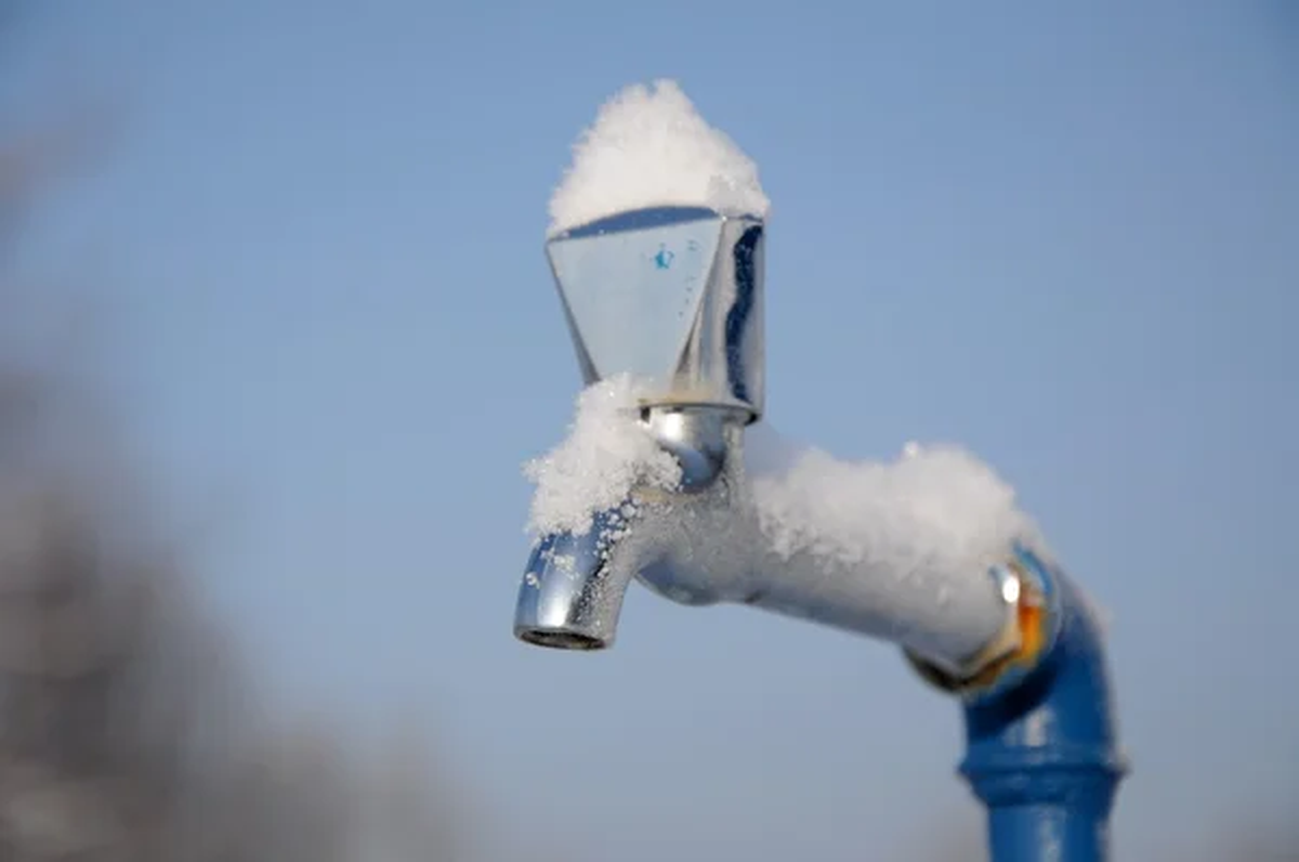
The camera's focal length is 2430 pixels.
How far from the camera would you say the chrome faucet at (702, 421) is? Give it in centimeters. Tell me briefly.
Roughly 57.6 centimetres.
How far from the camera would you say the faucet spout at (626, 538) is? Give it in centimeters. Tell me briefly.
Roughly 55.7 centimetres.
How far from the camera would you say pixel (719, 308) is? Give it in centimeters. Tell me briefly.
Roughly 57.0 centimetres.
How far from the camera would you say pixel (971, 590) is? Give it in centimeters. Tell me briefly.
Roughly 69.1 centimetres.
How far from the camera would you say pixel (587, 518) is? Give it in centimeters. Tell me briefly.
Roughly 55.3 centimetres.
